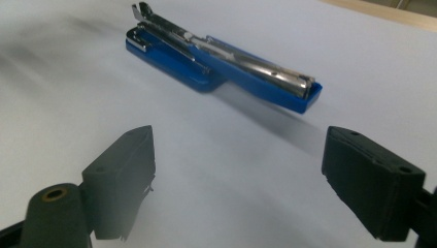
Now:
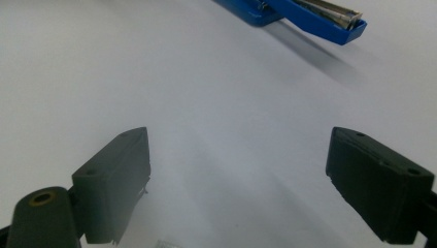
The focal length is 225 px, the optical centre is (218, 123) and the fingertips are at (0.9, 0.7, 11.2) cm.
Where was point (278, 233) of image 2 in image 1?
out of view
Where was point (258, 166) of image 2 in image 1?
out of view
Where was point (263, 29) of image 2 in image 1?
[213, 95]
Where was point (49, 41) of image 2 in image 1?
out of view
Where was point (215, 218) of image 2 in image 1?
out of view
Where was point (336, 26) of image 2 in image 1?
[291, 94]
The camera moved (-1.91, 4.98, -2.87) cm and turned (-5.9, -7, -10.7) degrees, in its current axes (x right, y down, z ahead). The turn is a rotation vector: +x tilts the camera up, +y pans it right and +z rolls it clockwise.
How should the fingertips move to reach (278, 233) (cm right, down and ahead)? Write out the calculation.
Match in image 1: out of view, so can't triangulate
Estimated depth ~ 11.7 cm
Right of the camera = (x - centre x) * depth / focal length = (278 - 218) * 11.7 / 225 = 3.1 cm
Down from the camera = (y - centre y) * depth / focal length = (233 - 123) * 11.7 / 225 = 5.7 cm
From the fingertips = (right, down, depth) - fingertips = (3.1, 5.7, 11.7) - (0.9, 0.7, 11.2) = (2.2, 5.0, 0.5) cm
Between the fingers? no
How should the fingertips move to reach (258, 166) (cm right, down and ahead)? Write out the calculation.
Match in image 1: out of view, so can't triangulate
Estimated depth ~ 13.9 cm
Right of the camera = (x - centre x) * depth / focal length = (258 - 218) * 13.9 / 225 = 2.5 cm
Down from the camera = (y - centre y) * depth / focal length = (166 - 123) * 13.9 / 225 = 2.7 cm
From the fingertips = (right, down, depth) - fingertips = (2.5, 2.7, 13.9) - (0.9, 0.7, 11.2) = (1.6, 2.0, 2.7) cm
Between the fingers? no
